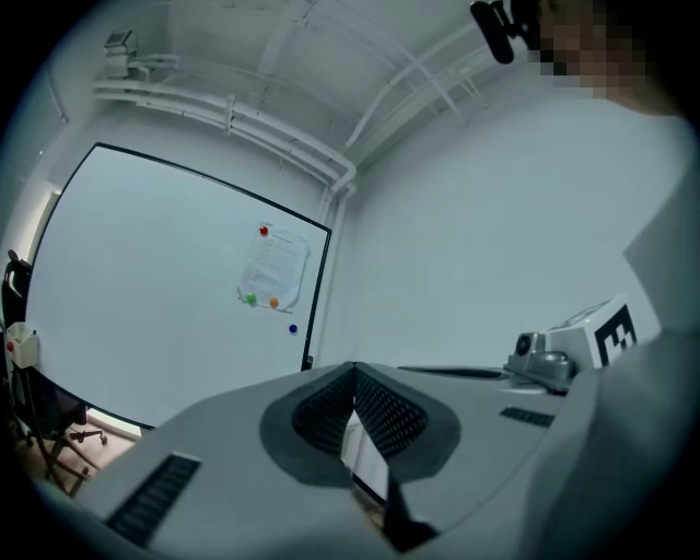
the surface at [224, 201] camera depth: 46.5 centimeters.
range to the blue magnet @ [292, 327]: 57.0 centimeters.
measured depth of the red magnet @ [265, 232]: 55.1 centimeters.
